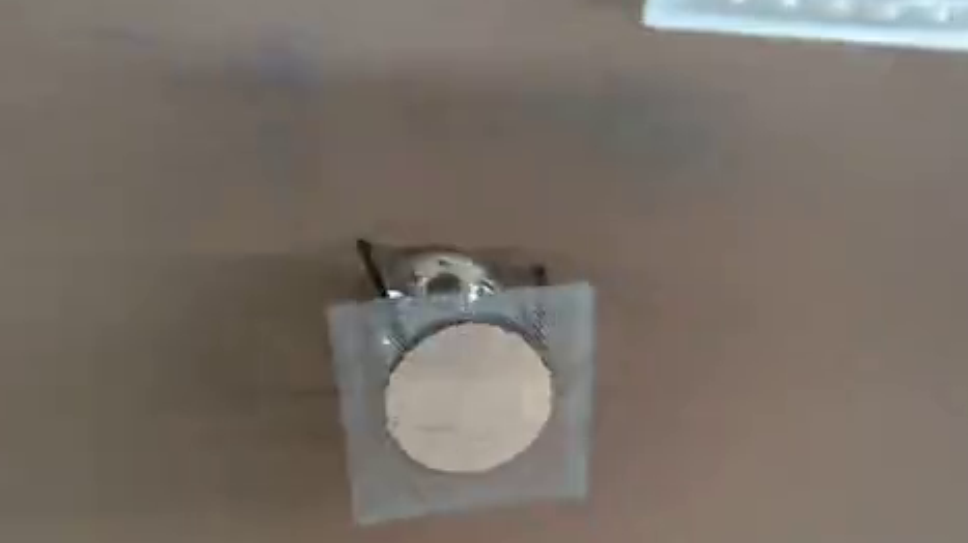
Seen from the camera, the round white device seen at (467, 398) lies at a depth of 399 millimetres.
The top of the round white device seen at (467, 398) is 128 millimetres above the table.
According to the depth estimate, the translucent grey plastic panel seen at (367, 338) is 385 millimetres from the camera.
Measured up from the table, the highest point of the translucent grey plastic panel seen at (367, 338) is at 124 millimetres.
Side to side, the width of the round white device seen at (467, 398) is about 82 millimetres.
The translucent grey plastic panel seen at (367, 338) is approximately 127 millimetres in width.
